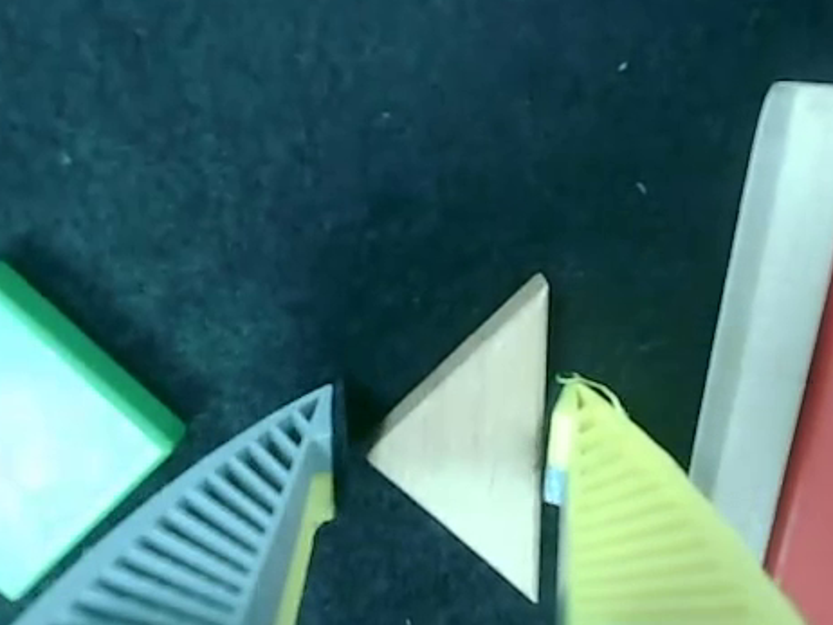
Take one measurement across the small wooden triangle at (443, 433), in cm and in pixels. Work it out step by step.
Physical size ≈ 2.3 cm
Opposite edges: (380, 431), (544, 437)
Size in pixels = √((544 − 380)² + (437 − 431)²) = 164 px
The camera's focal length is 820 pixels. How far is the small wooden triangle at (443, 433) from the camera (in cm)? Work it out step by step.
Distance from the camera = focal length × physical size ÷ size in pixels = 820 × 2.3 ÷ 164 = 11.5 cm
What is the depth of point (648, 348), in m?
0.12
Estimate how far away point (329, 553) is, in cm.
12.7
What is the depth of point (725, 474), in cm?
11.2
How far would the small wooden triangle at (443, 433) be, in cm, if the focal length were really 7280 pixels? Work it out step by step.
Distance from the camera = focal length × physical size ÷ size in pixels = 7280 × 2.3 ÷ 164 = 102.1 cm
